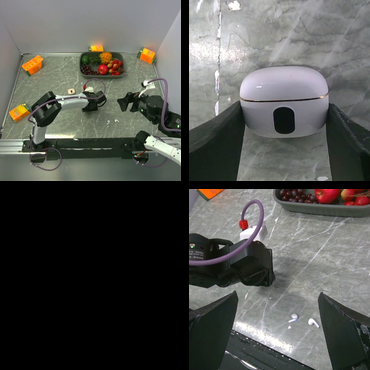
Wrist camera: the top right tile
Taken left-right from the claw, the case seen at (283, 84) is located 0.1 centimetres left.
